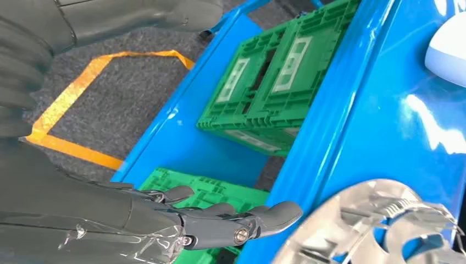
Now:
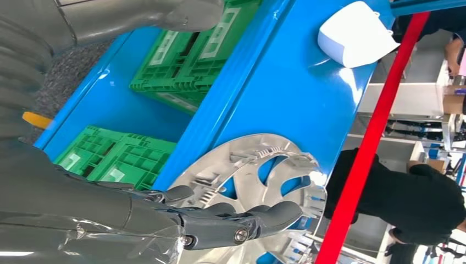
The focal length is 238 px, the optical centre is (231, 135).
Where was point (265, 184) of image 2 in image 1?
[385, 249]
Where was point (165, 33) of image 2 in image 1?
[231, 69]
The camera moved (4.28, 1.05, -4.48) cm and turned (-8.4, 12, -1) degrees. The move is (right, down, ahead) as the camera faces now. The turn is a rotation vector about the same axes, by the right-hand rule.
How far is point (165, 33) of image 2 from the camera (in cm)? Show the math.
Match in image 1: (231, 69)
Lens distortion: small
Corrected for the turn = (231, 69) rotated by (8.4, -12, 1) degrees = (181, 27)
Parallax in x = 181 − 165 = 16 px
Pixels from centre = 181 − 231 = -50 px
Depth = (focal length × move right − pixels from centre × move ahead) / parallax = (238 × 4.28 − (-50) × (-4.48)) / 16 = (1018.64 − 224) / 16 = 794.64 / 16 = 49.7 cm
